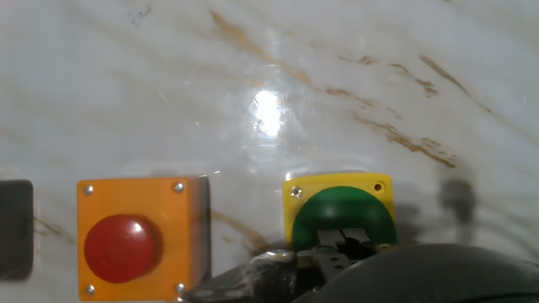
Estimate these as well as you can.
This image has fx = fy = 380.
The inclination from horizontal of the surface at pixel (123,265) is 8 deg.
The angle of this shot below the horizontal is 88 deg.
